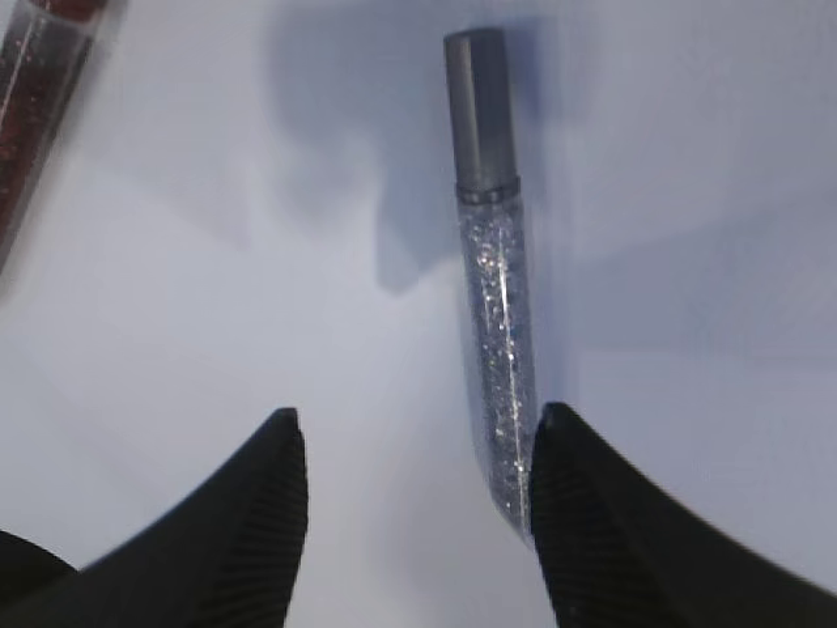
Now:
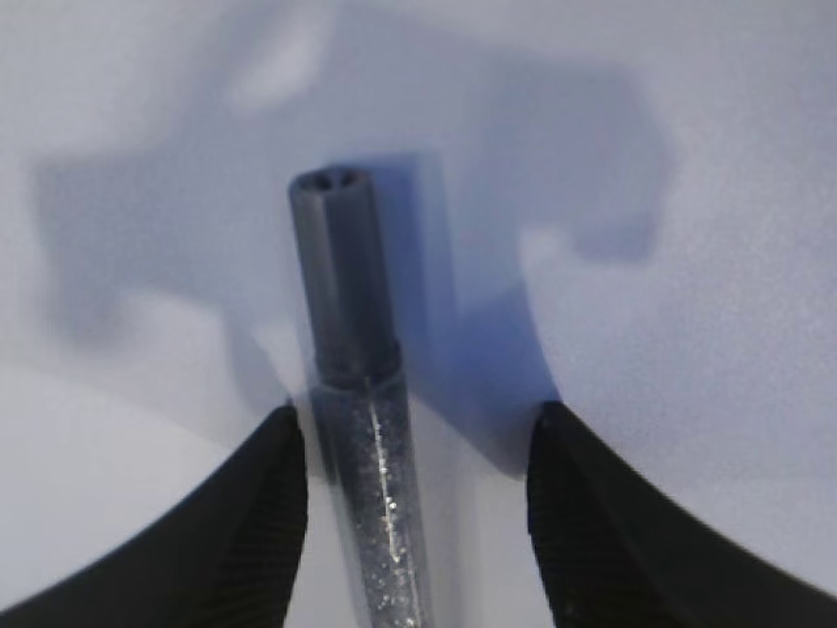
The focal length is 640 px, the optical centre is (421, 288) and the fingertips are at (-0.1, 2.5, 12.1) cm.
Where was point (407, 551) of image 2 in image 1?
[518, 358]
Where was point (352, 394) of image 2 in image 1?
[482, 209]
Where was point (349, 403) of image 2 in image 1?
[479, 217]
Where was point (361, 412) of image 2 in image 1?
[488, 224]
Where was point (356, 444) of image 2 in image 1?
[483, 251]
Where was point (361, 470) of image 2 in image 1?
[486, 275]
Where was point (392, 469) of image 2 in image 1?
[511, 278]
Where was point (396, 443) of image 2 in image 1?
[515, 255]
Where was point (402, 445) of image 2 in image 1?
[519, 258]
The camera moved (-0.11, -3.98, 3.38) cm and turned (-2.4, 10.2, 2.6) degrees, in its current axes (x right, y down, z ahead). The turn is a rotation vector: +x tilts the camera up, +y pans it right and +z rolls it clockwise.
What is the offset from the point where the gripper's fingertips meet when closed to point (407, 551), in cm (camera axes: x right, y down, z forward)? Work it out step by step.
In image 1: (518, 358)
Lens distortion: small
With the camera's turn undone = (518, 358) rotated by (2.4, -10.2, -2.6) degrees = (406, 328)
Shift in y = 328 - 551 = -223 px
Pixels from centre = 328 - 288 = 40 px
Depth = (focal length · move down - pixels from centre · move ahead) / shift = (640 · (-3.98) - 40 · 3.38) / (-223) = (-2547.2 - 135.2) / (-223) = -2682.4 / (-223) = 12.0 cm
Right of the camera = (x - centre x) · depth / focal length = (407 - 421) · 12.0 / 640 = -0.3 cm
Down from the camera = (y - centre y) · depth / focal length = (551 - 288) · 12.0 / 640 = 4.9 cm
From the fingertips = (right, down, depth) - fingertips = (-0.3, 4.9, 12.0) - (-0.1, 2.5, 12.1) = (-0.2, 2.4, -0.1) cm
Between the fingers? no
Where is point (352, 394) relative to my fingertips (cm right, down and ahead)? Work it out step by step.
In image 1: (482, 209)
Lens distortion: small
With the camera's turn undone = (482, 209) rotated by (2.4, -10.2, -2.6) degrees = (364, 182)
Shift in y = 182 - 394 = -212 px
Pixels from centre = 182 - 288 = -106 px
Depth = (focal length · move down - pixels from centre · move ahead) / shift = (640 · (-3.98) - (-106) · 3.38) / (-212) = (-2547.2 - (-358.28)) / (-212) = -2188.92 / (-212) = 10.3 cm
Right of the camera = (x - centre x) · depth / focal length = (352 - 421) · 10.3 / 640 = -1.1 cm
Down from the camera = (y - centre y) · depth / focal length = (394 - 288) · 10.3 / 640 = 1.7 cm
From the fingertips = (right, down, depth) - fingertips = (-1.1, 1.7, 10.3) - (-0.1, 2.5, 12.1) = (-1.0, -0.8, -1.8) cm
Between the fingers? maybe
